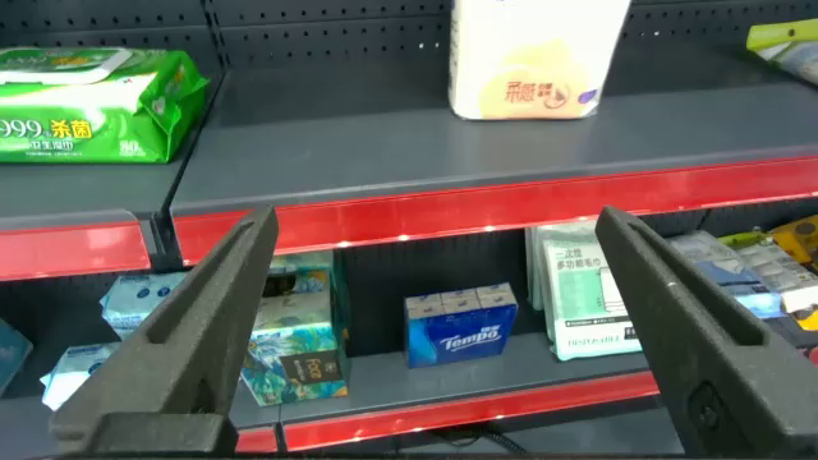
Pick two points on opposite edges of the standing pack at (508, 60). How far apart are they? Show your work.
Actual size ≈ 15.1 cm
Endpoints: (450, 60), (611, 60)
Size in pixels = 611 - 450 = 161 px
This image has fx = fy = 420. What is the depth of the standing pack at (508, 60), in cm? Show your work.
Depth = focal length * actual size / size in pixels = 420 * 15.1 / 161 = 39.4 cm
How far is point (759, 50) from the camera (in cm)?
52.4
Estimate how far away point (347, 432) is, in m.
0.649
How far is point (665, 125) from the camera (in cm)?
40.4
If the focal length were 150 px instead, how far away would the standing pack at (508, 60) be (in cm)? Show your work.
Depth = focal length * actual size / size in pixels = 150 * 15.1 / 161 = 14.1 cm
